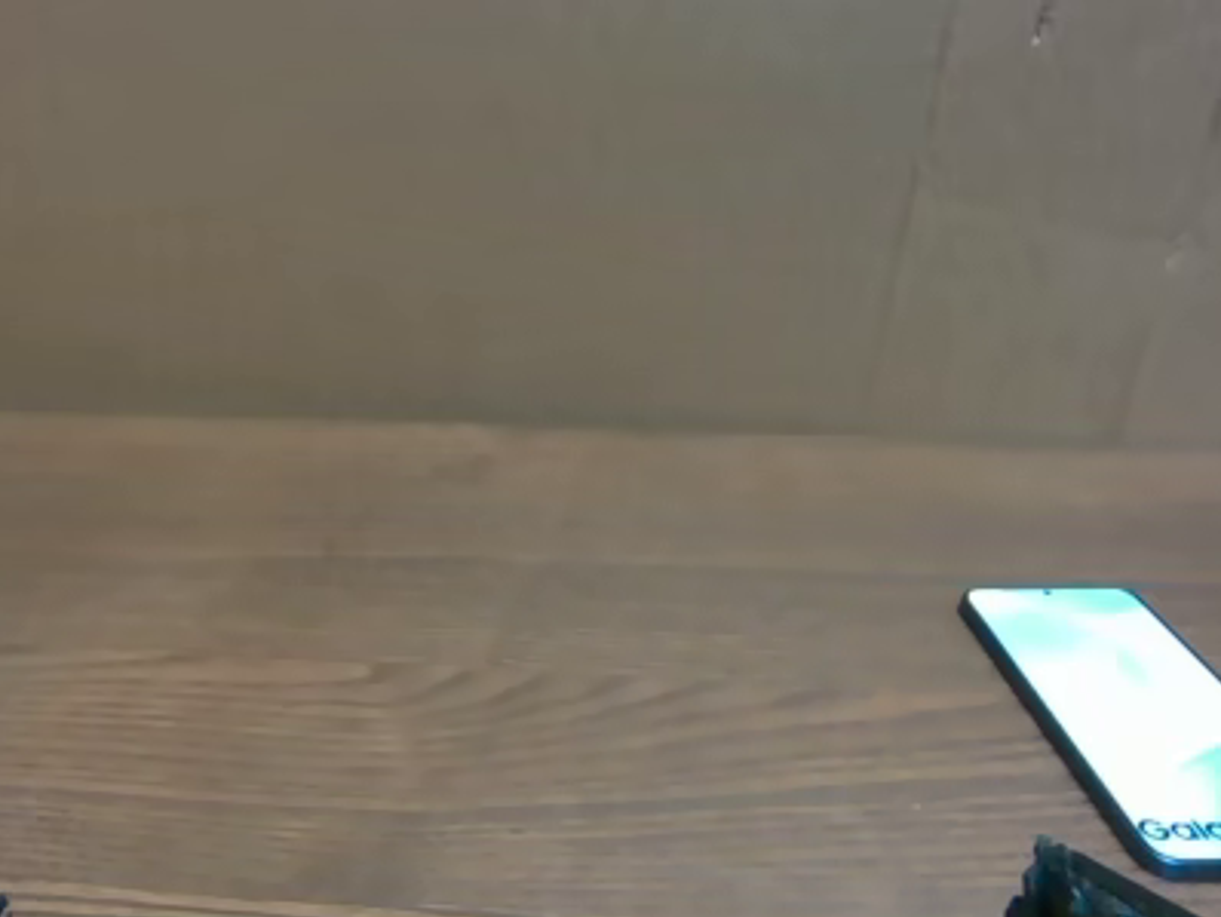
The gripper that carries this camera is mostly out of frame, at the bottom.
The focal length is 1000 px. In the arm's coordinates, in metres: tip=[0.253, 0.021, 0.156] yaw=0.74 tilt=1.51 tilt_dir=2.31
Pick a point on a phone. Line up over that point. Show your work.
Phone: at (1219, 808)
Spot straight below the gripper: below the image
Error right in the image: about 0.241 m
Error up in the image: about 0.172 m
Image right, in the arm's axes = (cos(yaw), sin(yaw)) = (cos(0.74), sin(0.74)) = (0.738, 0.674)
Image up, in the arm's axes = (-sin(yaw), cos(yaw)) = (-0.674, 0.738)
Move = error right * image right + error up * image up = 0.241 * (0.738, 0.674) + 0.172 * (-0.674, 0.738) = (0.062, 0.289) m
Target = tip + move = (0.253, 0.021) + (0.062, 0.289) = (0.315, 0.310) m
Length of the move = sqrt(0.062^2 + 0.289^2) = 0.296 m
Lined up before the move (within 0.02 m)? 0.296 >= 0.02, so no
